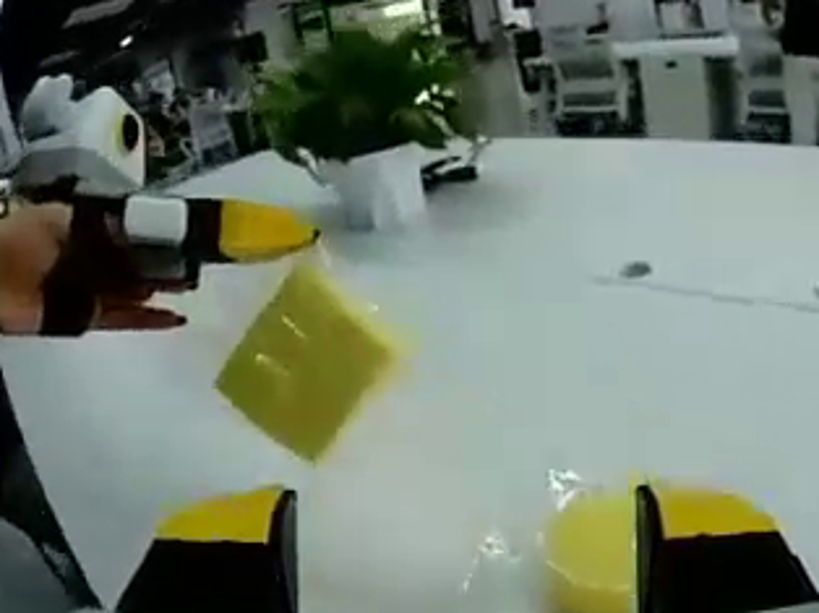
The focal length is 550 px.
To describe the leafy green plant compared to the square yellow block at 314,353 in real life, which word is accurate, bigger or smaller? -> Bigger.
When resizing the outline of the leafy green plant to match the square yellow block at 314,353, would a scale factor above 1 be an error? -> Yes.
